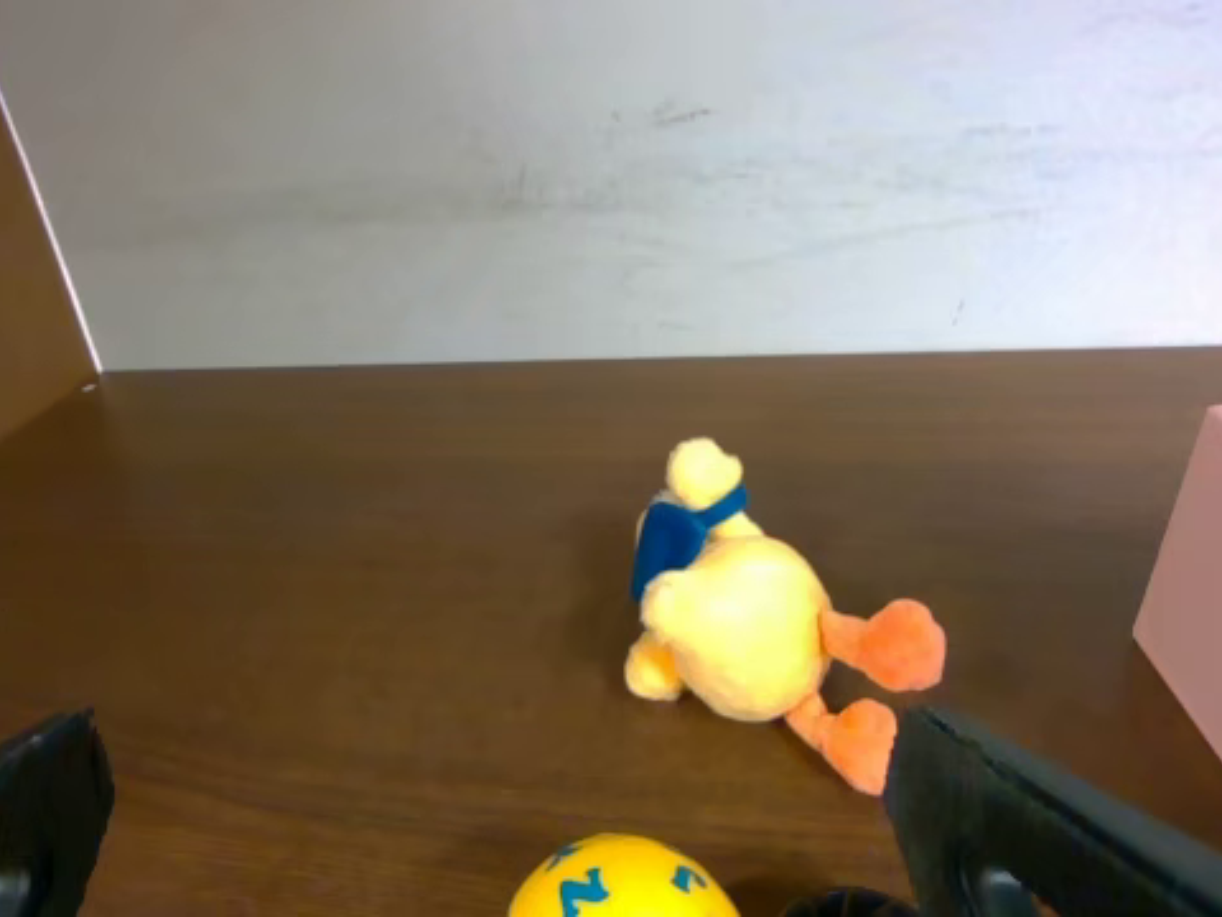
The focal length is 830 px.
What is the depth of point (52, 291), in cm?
69.9
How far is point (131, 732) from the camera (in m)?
0.35
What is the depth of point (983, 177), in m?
0.52
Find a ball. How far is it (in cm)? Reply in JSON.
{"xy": [617, 877], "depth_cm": 19.9}
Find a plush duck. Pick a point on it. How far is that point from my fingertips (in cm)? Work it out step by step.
Where the fingertips would meet: pixel (497, 753), depth ≈ 9.5 cm
Plush duck: pixel (742, 640), depth ≈ 28.9 cm
Ahead = object depth − fingertip depth = 28.9 − 9.5 = 19.4 cm
Right of the fingertips ≈ 8.4 cm
Down from the fingertips ≈ 2.9 cm
Distance = √(ahead² + right² + down²) = √(19.4² + 8.4² + 2.9²) = 21.3 cm
